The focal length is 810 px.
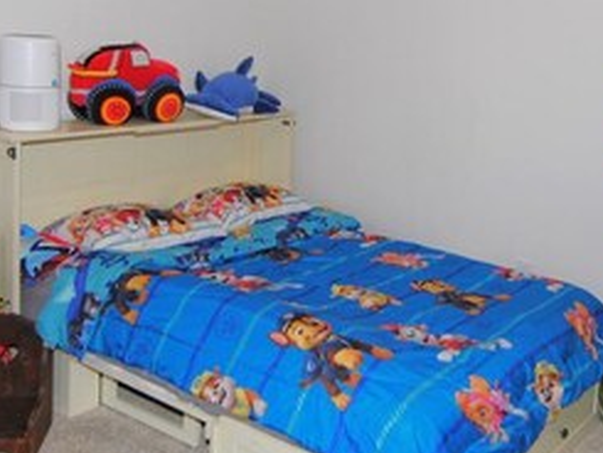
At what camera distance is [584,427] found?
9.57 feet

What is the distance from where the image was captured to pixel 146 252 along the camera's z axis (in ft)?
10.0

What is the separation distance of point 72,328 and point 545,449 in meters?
1.62

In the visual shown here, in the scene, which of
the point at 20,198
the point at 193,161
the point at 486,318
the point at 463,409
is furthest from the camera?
the point at 193,161

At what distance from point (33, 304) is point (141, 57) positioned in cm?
105

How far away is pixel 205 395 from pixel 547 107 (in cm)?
179

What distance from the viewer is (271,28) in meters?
4.03

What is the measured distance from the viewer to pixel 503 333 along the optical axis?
2.51 meters

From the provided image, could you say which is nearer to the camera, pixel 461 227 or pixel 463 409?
pixel 463 409

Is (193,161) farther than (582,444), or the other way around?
(193,161)

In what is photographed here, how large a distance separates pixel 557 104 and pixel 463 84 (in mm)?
437

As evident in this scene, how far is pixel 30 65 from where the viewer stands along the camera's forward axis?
2.99 meters

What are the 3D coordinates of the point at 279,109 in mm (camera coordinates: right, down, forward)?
(-100, -576, 3913)

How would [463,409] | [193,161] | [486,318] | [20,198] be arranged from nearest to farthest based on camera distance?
[463,409], [486,318], [20,198], [193,161]

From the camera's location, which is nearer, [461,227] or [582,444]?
[582,444]

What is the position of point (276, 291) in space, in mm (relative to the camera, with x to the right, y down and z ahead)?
(-75, 213, 2760)

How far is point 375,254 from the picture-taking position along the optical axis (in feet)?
10.7

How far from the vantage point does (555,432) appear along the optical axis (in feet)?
8.80

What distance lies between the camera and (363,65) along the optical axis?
3.76m

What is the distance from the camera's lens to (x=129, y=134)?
330 cm

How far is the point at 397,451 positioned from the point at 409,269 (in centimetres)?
114

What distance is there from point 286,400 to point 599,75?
1790 mm

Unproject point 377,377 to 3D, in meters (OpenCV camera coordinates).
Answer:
(0.21, 0.40, 2.20)
